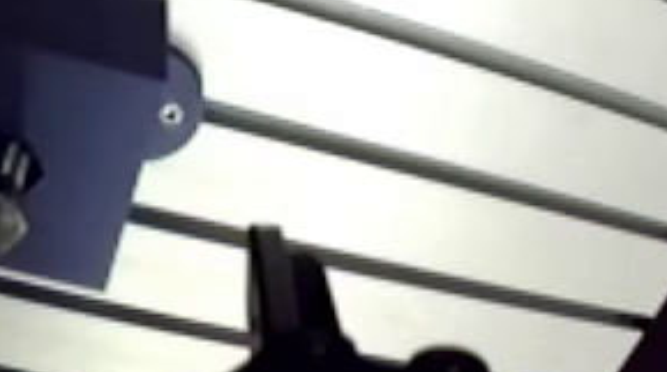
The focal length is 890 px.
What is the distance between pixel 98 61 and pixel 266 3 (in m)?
0.085

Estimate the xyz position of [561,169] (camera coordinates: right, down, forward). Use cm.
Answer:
(9.5, -0.6, 35.7)

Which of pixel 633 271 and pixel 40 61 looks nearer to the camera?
pixel 40 61

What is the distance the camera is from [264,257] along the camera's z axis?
150mm

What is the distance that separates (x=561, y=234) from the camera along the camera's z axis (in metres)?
0.375

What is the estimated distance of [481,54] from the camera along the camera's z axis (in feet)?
1.084

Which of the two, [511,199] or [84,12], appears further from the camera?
[511,199]

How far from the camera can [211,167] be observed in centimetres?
33.1

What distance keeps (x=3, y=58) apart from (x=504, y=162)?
0.203 m

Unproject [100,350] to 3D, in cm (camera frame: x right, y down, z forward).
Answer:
(-10.0, 7.2, 37.0)

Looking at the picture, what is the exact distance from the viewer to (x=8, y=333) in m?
0.358

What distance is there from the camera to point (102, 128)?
23.8cm

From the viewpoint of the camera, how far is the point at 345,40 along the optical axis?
0.313 meters

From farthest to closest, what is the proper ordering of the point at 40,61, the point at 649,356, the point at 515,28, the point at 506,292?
the point at 649,356 > the point at 506,292 > the point at 515,28 > the point at 40,61

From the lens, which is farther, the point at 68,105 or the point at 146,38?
the point at 146,38

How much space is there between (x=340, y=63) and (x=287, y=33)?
2.3cm

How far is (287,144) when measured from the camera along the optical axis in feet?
1.087

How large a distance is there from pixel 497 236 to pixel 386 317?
0.060 meters

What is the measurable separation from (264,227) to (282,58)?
16.1 cm

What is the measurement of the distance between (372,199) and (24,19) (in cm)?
16.1

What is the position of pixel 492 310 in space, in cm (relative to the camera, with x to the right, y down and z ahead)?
(7.2, 5.6, 39.2)

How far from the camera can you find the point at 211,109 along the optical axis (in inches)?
12.74

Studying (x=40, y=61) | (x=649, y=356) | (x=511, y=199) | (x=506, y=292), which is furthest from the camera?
(x=649, y=356)
